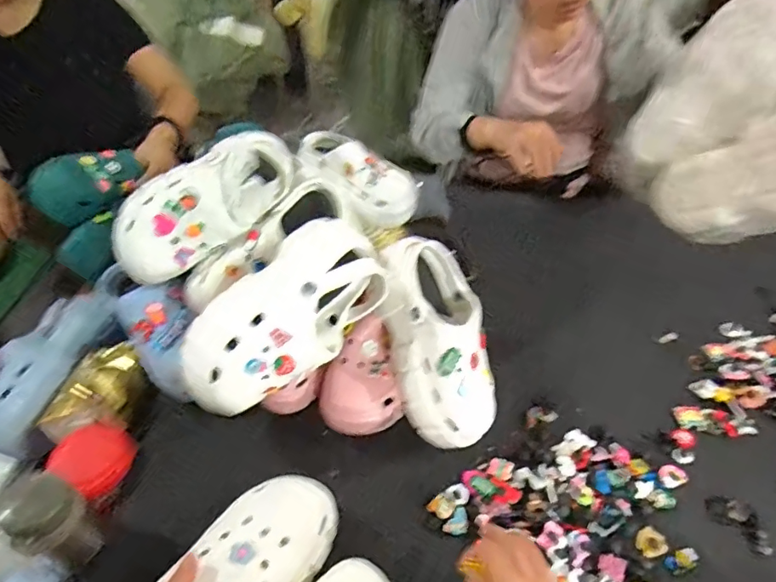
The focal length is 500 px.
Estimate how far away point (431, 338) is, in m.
0.56
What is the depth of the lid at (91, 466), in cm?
61.0
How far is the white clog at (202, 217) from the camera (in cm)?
65.3
